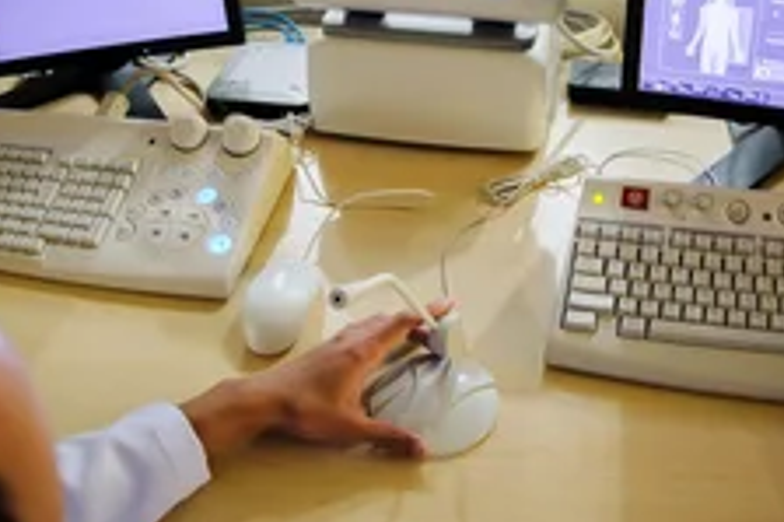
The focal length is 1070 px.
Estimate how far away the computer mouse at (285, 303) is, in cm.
111.7
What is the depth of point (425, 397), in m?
1.033
